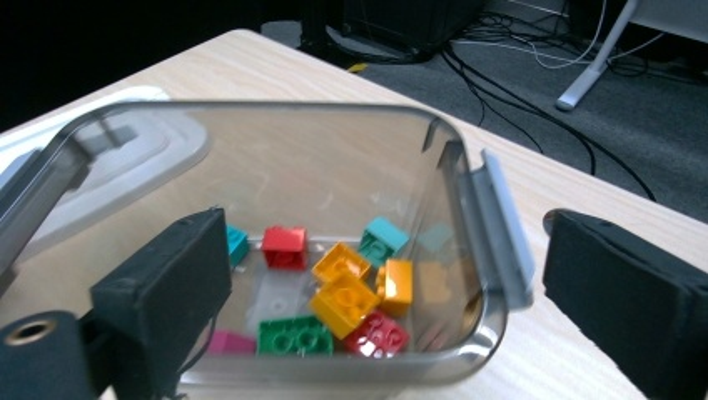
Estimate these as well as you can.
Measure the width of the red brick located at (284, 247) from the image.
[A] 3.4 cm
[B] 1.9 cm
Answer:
[A]
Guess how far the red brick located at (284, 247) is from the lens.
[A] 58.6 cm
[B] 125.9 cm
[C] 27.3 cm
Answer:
[C]
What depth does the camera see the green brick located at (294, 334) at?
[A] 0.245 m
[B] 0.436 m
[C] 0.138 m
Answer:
[A]
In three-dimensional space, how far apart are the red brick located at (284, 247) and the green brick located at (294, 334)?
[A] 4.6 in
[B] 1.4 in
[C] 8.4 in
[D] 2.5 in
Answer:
[D]
